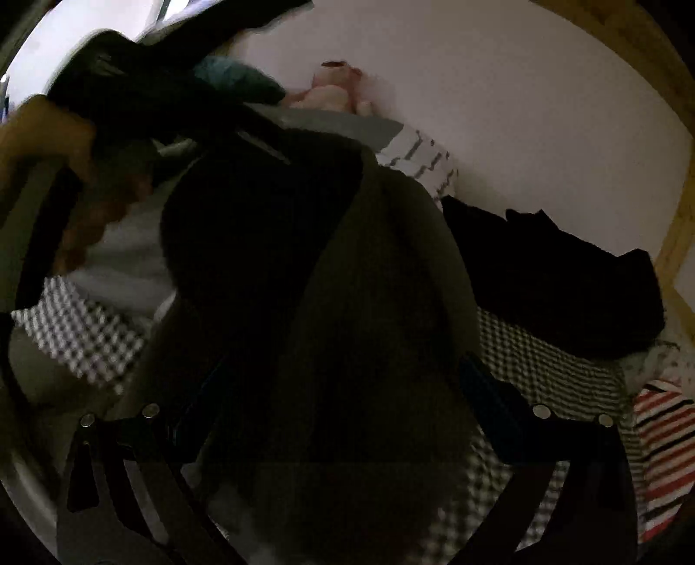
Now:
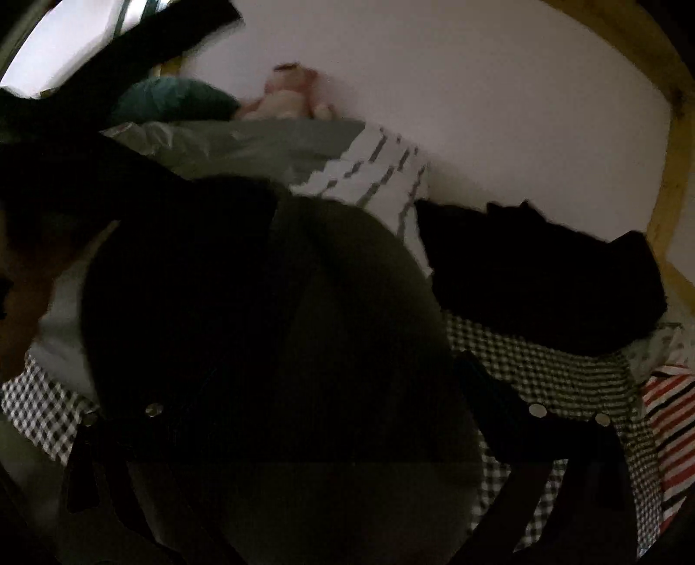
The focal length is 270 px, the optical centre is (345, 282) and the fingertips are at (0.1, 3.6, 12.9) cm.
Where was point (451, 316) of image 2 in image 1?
[475, 303]
